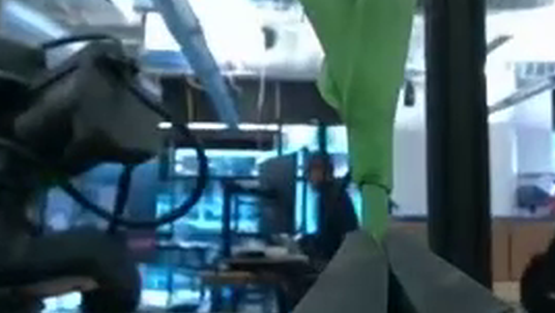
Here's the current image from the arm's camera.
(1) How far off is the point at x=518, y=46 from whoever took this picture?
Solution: 425.0 centimetres or so.
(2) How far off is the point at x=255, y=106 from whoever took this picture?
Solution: 486.9 centimetres or so.
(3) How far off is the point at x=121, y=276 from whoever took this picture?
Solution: 36.6 centimetres or so.
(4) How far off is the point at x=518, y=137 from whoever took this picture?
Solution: 453.4 centimetres or so.
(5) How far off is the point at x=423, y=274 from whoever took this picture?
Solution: 8.5 centimetres or so.
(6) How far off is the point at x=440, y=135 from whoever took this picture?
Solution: 44.9 centimetres or so.
